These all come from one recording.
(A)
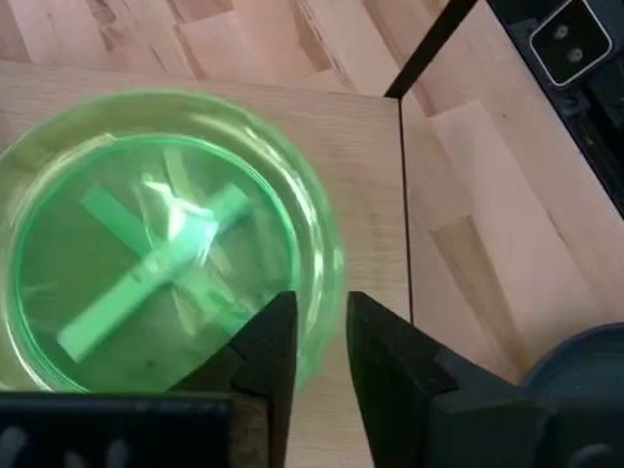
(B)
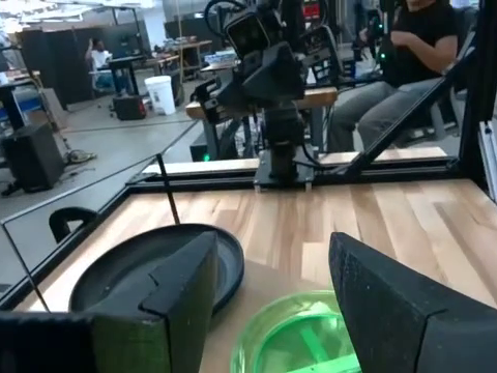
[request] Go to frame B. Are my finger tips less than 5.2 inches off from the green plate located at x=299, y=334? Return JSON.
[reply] {"answer": false}
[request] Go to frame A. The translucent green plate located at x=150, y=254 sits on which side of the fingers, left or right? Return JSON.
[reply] {"answer": "left"}
